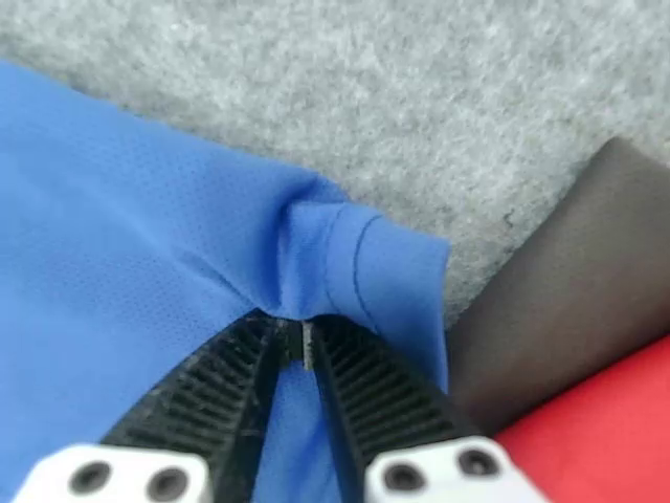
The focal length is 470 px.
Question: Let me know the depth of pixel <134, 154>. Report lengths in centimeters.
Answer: 9.7

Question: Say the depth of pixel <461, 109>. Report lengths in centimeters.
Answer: 10.3

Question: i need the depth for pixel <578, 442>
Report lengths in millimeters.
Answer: 102

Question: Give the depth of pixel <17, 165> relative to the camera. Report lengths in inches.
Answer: 3.9

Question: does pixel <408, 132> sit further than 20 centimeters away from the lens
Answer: No

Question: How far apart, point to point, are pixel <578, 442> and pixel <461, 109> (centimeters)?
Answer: 7.6

